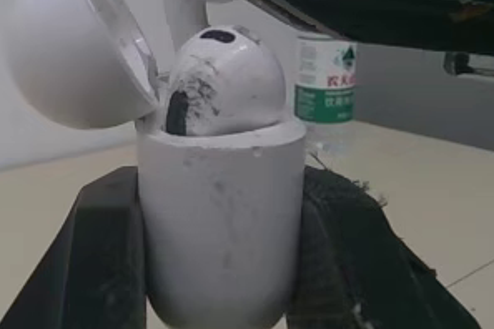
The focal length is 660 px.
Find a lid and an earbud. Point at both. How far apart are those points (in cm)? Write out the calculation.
Lid: pixel (80, 55), depth ≈ 7.4 cm
Earbud: pixel (228, 82), depth ≈ 7.6 cm
Gap across the image ≈ 1.7 cm
Depth gap = 7.6 − 7.4 = 0.2 cm
Total distance = √(gap across the image² + depth gap²) = √(1.7² + 0.2²) = 1.7 cm
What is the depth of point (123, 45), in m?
0.076
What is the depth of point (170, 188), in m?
0.076
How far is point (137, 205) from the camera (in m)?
0.081
